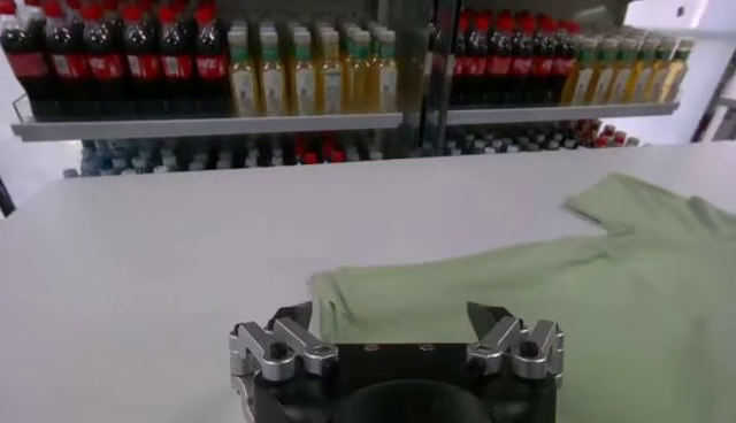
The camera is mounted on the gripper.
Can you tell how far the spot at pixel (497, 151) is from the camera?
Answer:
Somewhere near 47.9 in.
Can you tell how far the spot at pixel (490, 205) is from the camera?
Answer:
Somewhere near 18.4 in.
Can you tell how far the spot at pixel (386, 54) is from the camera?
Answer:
Somewhere near 37.8 in.
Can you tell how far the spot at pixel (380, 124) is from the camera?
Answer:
Somewhere near 39.6 in.
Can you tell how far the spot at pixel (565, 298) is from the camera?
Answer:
Somewhere near 12.9 in.
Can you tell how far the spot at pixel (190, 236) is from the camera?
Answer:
Somewhere near 14.8 in.
